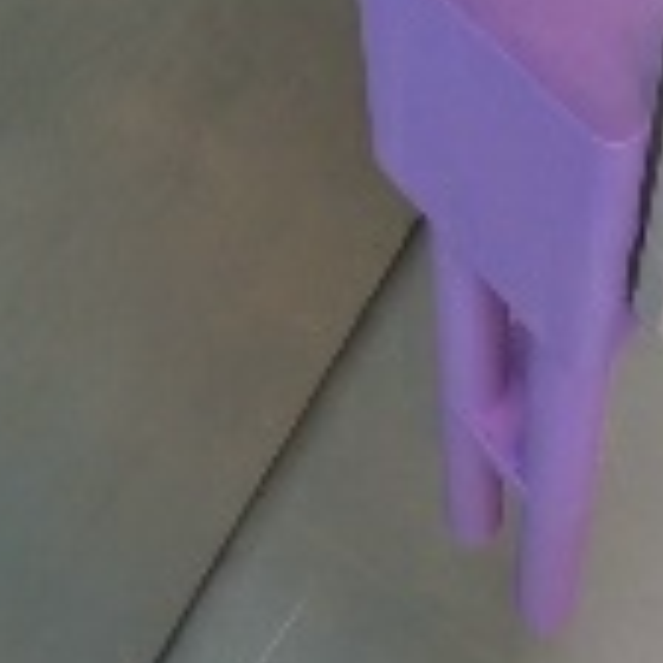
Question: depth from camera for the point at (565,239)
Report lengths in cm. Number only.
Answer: 14.0

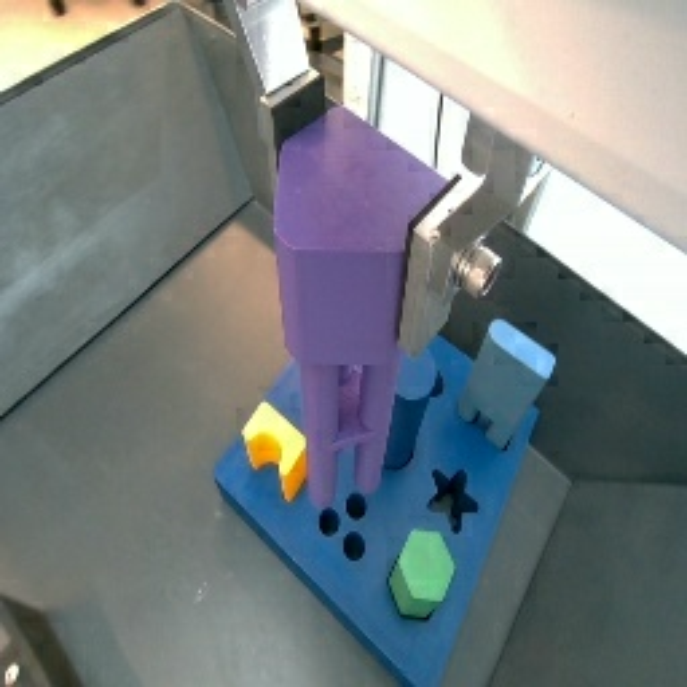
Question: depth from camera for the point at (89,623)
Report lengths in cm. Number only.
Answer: 37.2

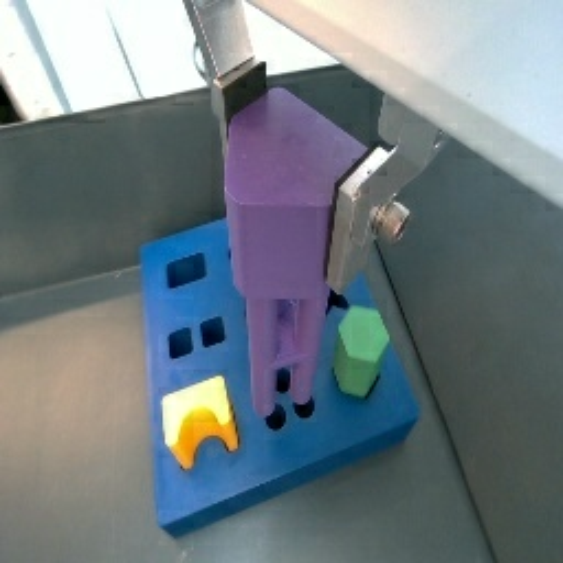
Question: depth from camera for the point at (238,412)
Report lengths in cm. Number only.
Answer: 30.6

